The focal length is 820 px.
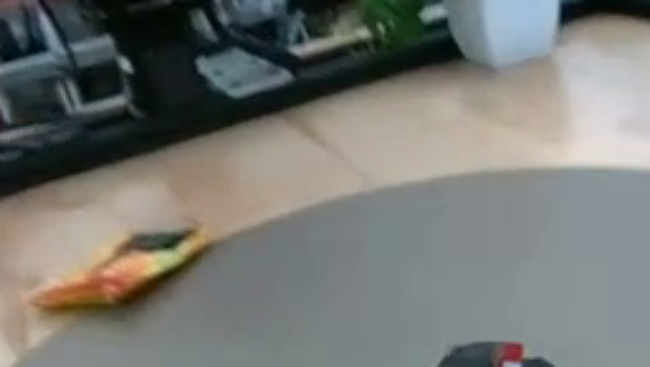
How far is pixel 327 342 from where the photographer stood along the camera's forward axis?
315 mm

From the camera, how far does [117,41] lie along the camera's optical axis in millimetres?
575

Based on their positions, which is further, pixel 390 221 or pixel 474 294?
pixel 390 221

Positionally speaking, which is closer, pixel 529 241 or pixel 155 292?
pixel 529 241

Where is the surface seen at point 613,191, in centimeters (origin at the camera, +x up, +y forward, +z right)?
(-0.4, 38.2, 13.9)

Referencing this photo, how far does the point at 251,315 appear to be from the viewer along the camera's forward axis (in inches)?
13.65

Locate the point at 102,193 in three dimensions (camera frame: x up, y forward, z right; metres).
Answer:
(-0.007, 0.529, -0.137)

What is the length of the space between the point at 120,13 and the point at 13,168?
12.3 cm

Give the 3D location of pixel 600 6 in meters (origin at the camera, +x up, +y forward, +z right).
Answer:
(0.150, 0.686, 0.235)

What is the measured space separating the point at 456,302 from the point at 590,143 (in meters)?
0.169

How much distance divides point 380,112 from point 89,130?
19.8 cm

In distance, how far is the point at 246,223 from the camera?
43.6 cm

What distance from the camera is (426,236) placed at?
1.244 ft

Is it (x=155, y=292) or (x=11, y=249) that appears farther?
(x=11, y=249)

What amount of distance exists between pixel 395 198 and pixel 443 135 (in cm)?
9.0

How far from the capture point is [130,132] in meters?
0.578

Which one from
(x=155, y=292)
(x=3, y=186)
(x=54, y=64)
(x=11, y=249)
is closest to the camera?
(x=155, y=292)

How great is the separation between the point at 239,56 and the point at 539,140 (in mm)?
267

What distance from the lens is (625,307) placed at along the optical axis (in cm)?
29.2

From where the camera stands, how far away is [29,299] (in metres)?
0.405

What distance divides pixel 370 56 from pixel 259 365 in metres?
0.363

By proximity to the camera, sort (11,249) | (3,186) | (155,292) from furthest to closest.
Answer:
1. (3,186)
2. (11,249)
3. (155,292)

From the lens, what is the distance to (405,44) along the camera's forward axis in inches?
25.07
